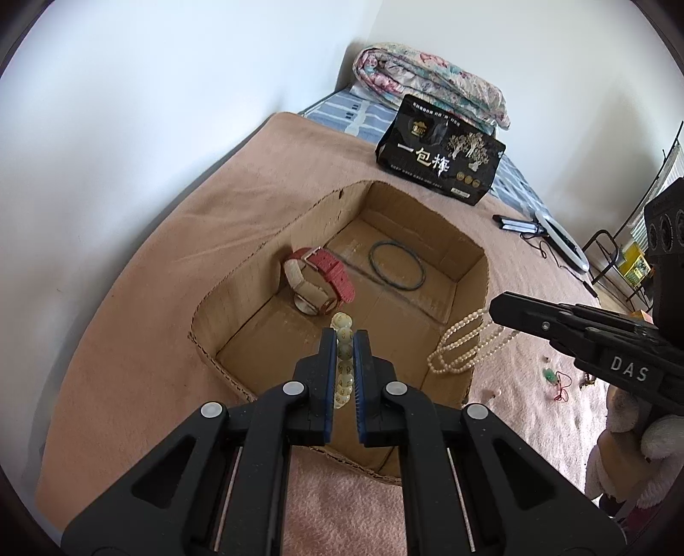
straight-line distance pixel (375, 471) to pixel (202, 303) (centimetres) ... 16.8
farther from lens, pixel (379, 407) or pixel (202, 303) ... pixel (202, 303)
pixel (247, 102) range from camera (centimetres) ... 35.3
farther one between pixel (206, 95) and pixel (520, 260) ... pixel (520, 260)
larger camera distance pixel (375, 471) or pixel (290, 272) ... pixel (290, 272)
